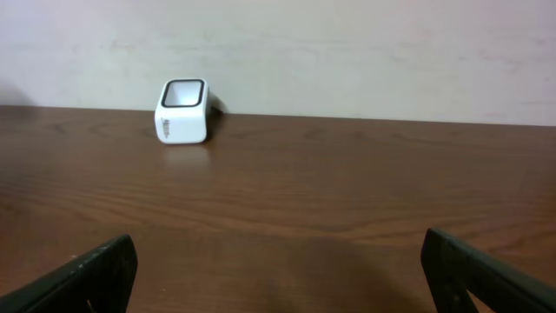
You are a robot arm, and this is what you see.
Range to point (466, 141)? In inches, please.
Answer: About 19.8 in from the camera.
Which is the more faraway one, point (71, 143) or point (446, 185)?
Answer: The farther one is point (71, 143).
How far back from the lens is point (148, 160)? In inches, please.
Answer: 18.1 in or so.
What's the distance to point (536, 215) from the camera position? In inches, please.
Answer: Looks like 13.3 in.
Quick one: depth of point (447, 202)? In inches, please.
Answer: Its depth is about 14.2 in.
